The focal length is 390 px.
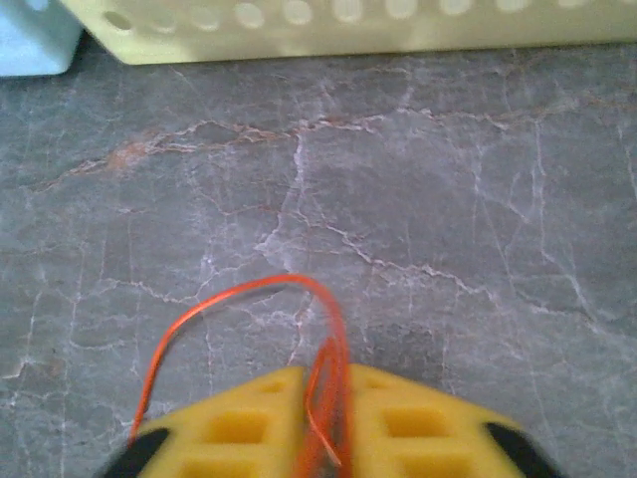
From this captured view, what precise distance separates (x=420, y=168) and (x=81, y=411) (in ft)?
0.39

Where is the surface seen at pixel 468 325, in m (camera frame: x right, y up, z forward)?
(0.037, -0.023, 0.099)

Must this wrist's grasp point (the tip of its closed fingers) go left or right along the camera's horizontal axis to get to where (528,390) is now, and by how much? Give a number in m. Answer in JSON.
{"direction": "right", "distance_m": 0.049}

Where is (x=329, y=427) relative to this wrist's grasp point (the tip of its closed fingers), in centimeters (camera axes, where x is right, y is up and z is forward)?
(0.1, -1.2, 0.2)

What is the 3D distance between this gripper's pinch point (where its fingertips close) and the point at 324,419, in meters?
0.01

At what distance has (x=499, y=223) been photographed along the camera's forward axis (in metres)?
0.10

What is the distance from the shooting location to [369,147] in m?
0.12

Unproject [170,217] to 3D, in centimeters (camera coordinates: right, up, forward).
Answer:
(-4.8, 0.6, 12.3)

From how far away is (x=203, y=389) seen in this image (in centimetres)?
10.5

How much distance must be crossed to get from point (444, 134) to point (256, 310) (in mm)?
75

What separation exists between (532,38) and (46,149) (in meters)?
0.17

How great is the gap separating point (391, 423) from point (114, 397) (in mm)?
81

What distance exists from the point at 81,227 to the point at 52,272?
1.7 cm

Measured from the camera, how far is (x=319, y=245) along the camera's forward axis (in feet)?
0.37

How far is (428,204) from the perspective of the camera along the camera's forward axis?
0.11m

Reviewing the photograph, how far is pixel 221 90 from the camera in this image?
0.444ft

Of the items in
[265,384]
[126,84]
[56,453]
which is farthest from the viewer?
[126,84]

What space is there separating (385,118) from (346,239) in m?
0.04

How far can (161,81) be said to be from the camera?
14.1 cm

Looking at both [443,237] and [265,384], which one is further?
[443,237]

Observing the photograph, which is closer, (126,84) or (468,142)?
(468,142)

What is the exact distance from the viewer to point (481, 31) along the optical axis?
0.11 metres

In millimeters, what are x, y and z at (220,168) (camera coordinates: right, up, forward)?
(-33, 22, 125)

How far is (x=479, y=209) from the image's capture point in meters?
0.11

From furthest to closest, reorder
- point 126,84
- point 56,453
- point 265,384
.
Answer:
point 126,84, point 56,453, point 265,384

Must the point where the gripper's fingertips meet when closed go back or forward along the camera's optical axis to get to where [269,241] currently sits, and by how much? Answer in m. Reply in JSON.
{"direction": "forward", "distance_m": 0.022}

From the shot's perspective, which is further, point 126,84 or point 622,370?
point 126,84
